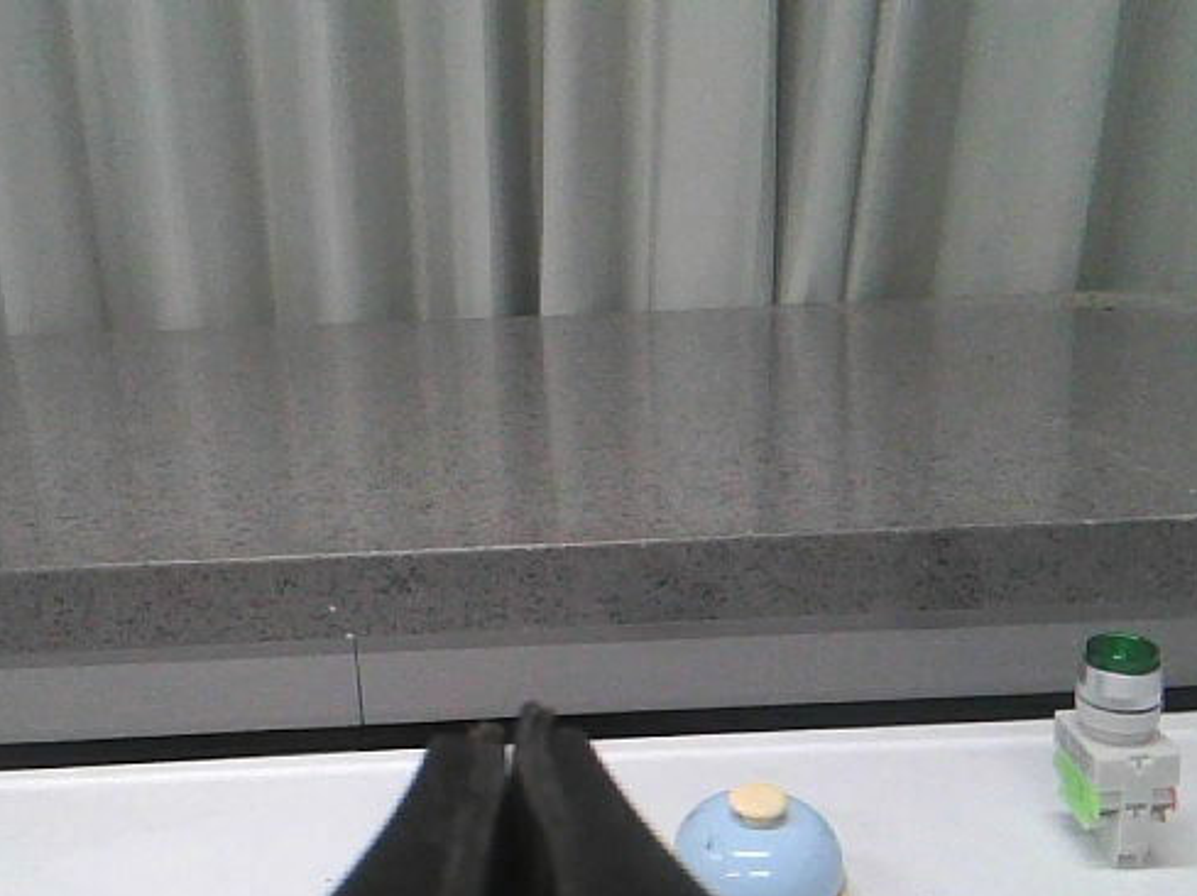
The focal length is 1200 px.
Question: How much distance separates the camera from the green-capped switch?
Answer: 43.1 cm

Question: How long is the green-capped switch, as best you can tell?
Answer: 8.5 cm

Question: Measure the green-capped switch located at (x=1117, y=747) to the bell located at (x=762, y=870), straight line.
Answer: 14.0 cm

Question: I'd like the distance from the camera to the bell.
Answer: 40.2 cm

